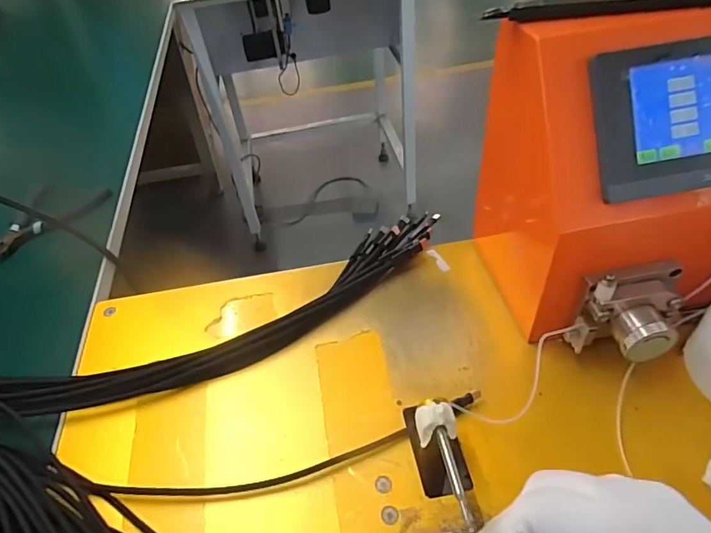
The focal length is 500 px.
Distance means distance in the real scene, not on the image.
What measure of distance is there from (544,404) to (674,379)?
9.2cm

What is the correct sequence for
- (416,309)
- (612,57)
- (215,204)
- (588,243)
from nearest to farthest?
1. (612,57)
2. (588,243)
3. (416,309)
4. (215,204)

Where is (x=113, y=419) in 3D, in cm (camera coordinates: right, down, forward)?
(-17.1, 10.8, 34.8)

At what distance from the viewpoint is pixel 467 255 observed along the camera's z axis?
1.445ft

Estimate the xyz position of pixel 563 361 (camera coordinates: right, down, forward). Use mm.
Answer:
(146, 67, 353)

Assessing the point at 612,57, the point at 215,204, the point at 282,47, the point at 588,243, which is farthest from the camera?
the point at 215,204

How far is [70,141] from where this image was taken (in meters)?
1.48

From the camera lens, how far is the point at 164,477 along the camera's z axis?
317 mm

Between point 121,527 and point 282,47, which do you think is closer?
point 121,527

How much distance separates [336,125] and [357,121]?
0.248 ft

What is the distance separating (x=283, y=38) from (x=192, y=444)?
1.14 metres

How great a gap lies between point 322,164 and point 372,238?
4.455ft

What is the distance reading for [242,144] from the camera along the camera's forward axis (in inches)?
65.25

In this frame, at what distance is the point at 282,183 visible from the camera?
5.752ft

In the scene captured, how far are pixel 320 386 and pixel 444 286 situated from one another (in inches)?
5.32

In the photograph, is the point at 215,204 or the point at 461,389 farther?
the point at 215,204

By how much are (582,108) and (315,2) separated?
104.7cm

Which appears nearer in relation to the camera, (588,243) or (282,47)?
(588,243)

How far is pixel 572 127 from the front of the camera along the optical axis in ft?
0.95

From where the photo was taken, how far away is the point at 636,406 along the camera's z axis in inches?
13.10

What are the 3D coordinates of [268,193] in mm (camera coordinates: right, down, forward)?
(-312, -262, 1752)

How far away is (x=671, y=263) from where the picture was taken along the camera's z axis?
32.7cm

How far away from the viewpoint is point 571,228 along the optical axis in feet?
0.98
